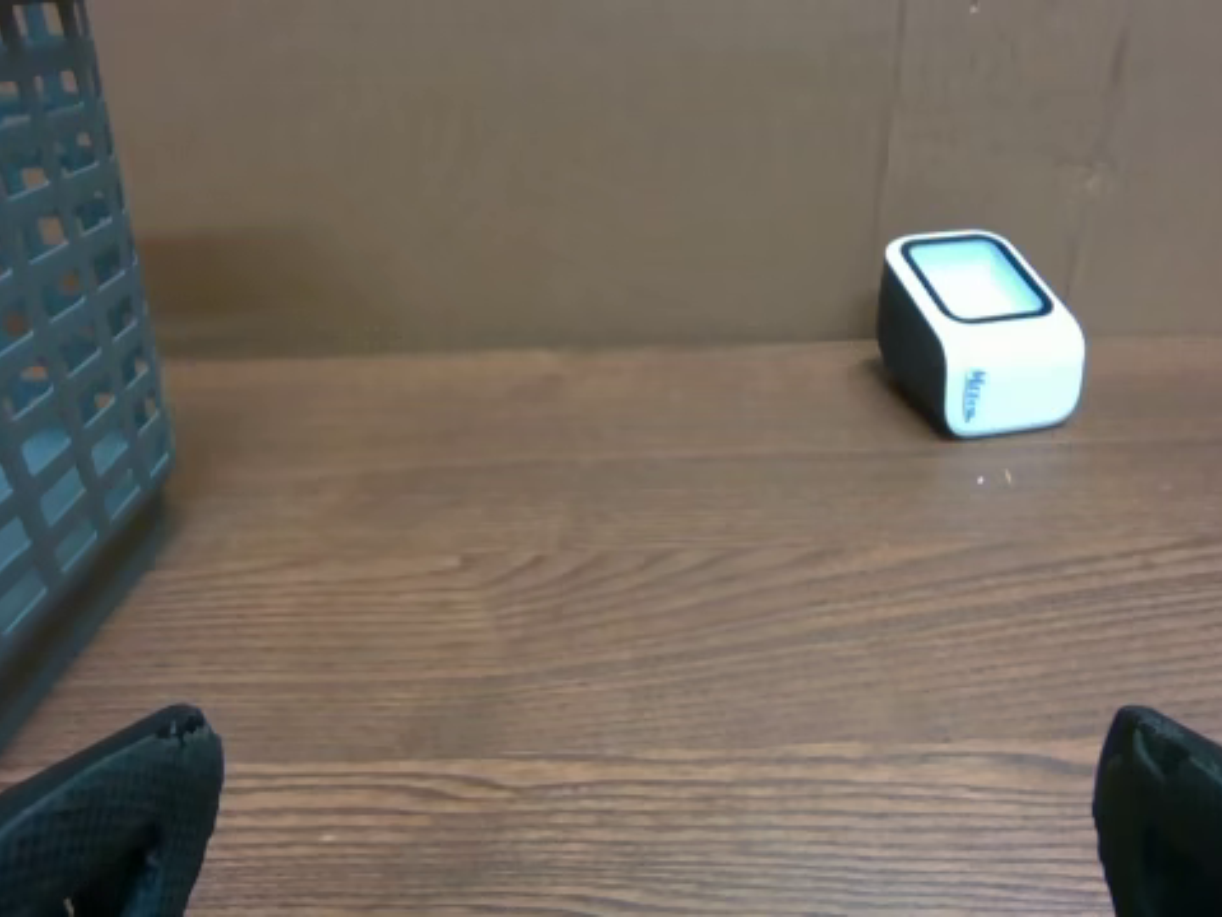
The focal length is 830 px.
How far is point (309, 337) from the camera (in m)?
0.653
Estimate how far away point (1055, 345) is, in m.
0.476
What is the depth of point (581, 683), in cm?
33.1
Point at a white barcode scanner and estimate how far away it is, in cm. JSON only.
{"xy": [981, 340], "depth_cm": 47.3}
